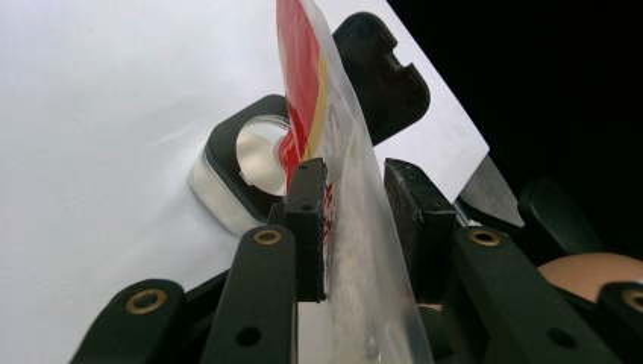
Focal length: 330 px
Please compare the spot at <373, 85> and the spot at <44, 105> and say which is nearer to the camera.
the spot at <373, 85>
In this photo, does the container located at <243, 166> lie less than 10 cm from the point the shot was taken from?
no
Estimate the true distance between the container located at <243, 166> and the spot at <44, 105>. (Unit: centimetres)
roughly 15.3 cm
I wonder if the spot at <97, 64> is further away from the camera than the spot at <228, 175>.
yes
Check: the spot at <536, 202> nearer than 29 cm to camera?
no
